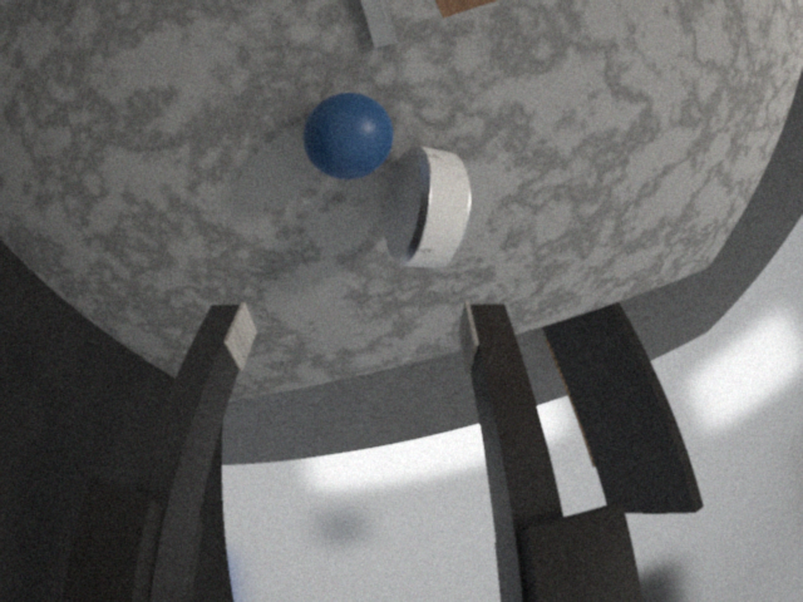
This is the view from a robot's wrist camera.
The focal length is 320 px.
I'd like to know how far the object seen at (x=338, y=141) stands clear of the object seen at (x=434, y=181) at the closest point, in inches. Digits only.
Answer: 0.6
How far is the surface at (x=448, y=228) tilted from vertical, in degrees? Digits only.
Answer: 70
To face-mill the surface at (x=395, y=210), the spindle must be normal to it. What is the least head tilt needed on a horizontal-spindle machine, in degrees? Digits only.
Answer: 0
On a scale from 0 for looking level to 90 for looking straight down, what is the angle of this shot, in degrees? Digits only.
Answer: 36
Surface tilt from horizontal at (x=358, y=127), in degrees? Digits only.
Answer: 35
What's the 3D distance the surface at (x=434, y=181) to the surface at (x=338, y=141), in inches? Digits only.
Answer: 2.4
